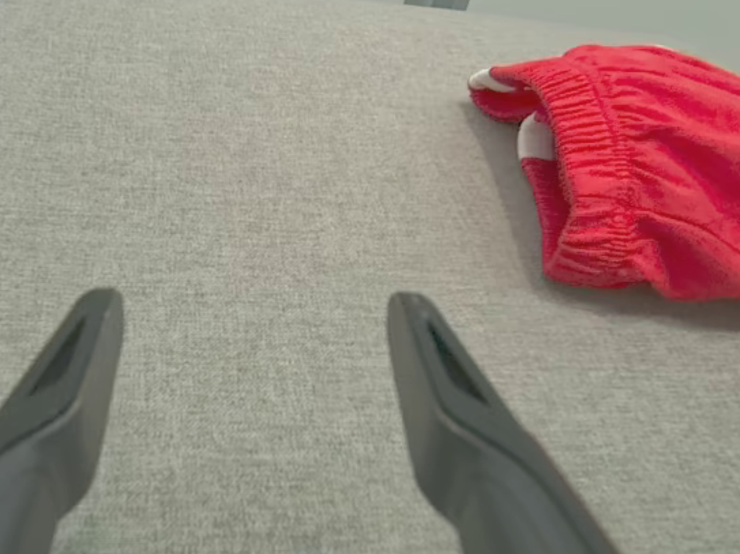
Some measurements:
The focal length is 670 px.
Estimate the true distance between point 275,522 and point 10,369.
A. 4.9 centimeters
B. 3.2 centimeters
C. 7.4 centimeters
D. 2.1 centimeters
C.
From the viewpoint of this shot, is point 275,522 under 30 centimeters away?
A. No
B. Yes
B.
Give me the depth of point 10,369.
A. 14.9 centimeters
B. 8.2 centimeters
A.
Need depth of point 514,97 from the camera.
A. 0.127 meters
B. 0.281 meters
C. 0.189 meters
B.
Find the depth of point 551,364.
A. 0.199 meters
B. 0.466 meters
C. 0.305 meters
A.
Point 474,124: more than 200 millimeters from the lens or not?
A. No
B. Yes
B.
